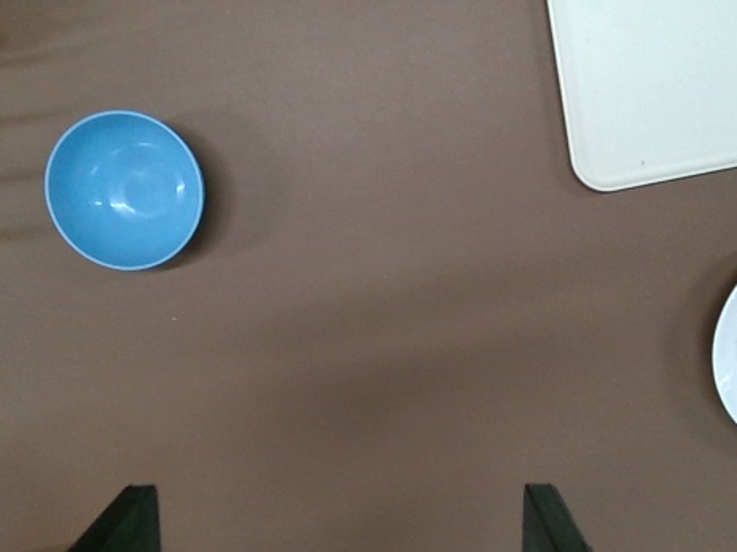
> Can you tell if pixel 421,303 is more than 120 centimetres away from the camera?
No
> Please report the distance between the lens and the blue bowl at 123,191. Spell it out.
Fifty-six centimetres
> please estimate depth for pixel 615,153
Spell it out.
Fifty-five centimetres
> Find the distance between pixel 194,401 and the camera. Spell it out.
Sixty-one centimetres
